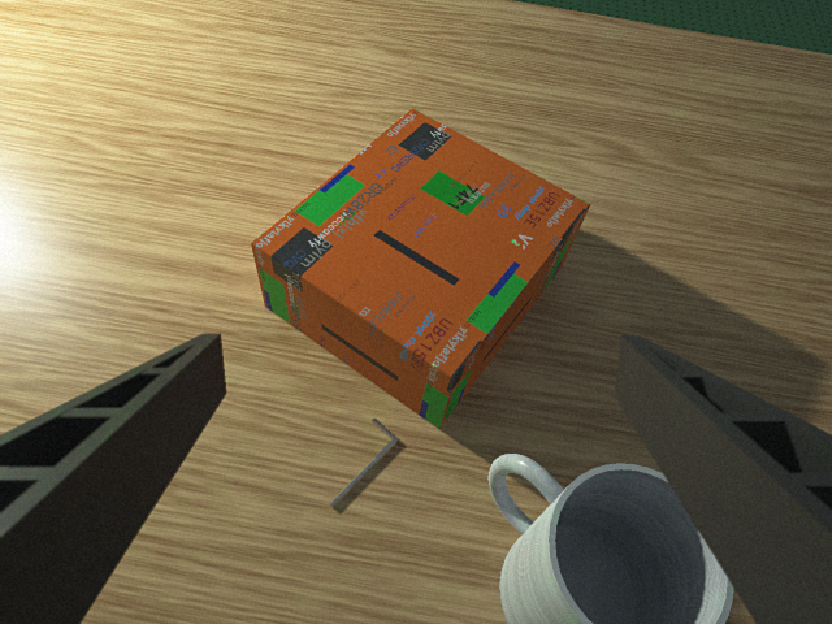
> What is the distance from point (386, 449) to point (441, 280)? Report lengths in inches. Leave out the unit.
4.6
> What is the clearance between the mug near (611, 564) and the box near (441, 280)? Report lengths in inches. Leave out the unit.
1.9
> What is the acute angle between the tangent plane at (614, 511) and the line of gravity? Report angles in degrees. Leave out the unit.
0
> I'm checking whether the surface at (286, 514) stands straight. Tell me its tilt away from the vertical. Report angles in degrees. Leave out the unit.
90
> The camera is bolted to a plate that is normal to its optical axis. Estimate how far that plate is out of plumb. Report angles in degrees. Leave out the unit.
56
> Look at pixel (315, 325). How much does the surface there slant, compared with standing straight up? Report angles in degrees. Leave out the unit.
0
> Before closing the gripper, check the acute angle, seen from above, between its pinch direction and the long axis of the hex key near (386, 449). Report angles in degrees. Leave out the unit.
49
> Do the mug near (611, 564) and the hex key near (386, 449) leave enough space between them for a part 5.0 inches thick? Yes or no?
no
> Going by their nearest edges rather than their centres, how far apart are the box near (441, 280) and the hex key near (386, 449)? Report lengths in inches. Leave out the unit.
0.8
